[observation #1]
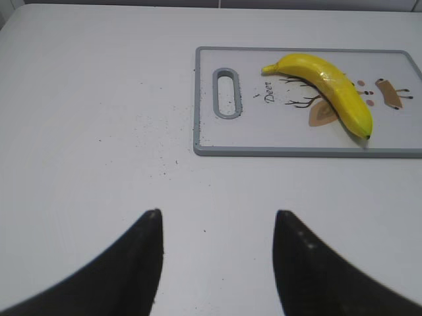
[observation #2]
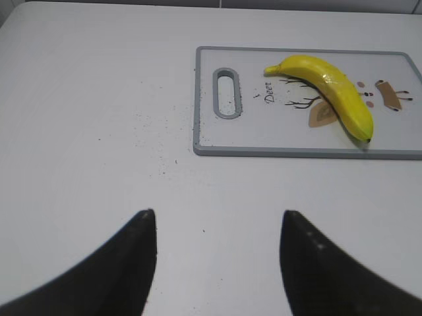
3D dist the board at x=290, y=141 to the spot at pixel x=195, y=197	5.8 inches
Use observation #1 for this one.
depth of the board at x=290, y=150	16.2 inches
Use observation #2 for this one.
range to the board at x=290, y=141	16.7 inches
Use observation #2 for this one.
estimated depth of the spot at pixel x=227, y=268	12.7 inches
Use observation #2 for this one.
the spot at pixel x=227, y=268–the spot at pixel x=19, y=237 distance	8.5 inches
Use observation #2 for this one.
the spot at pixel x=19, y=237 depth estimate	13.2 inches
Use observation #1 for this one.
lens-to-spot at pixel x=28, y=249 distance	13.0 inches
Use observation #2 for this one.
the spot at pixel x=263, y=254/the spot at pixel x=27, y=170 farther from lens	the spot at pixel x=27, y=170
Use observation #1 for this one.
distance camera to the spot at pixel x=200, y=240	13.4 inches
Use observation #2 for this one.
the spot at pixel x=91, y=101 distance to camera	18.4 inches
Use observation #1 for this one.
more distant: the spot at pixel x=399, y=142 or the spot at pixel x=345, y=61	the spot at pixel x=345, y=61
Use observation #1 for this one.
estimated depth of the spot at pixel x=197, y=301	11.9 inches
